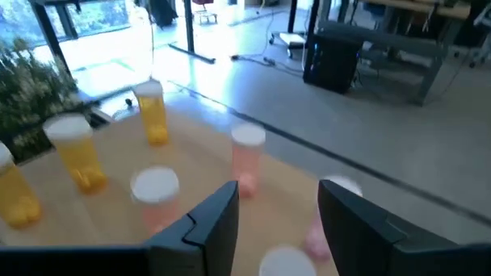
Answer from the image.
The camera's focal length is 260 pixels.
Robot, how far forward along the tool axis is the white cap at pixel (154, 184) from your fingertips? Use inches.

About 1.6 in along the axis.

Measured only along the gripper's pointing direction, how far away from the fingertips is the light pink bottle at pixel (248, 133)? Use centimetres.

About 9.3 cm.

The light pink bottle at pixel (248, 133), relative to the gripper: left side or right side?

From what I can see, left.

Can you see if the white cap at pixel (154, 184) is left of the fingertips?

yep

